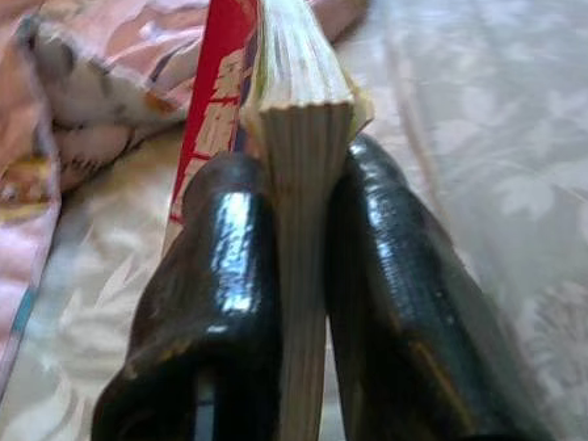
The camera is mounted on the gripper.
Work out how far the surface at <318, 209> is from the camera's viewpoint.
roughly 0.079 m
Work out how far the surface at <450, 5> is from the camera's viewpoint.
roughly 0.505 m
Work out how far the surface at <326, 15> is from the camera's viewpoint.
roughly 0.494 m
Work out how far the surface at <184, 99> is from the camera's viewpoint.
roughly 0.432 m
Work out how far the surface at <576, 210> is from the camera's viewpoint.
roughly 0.285 m
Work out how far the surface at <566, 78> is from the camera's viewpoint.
roughly 0.374 m
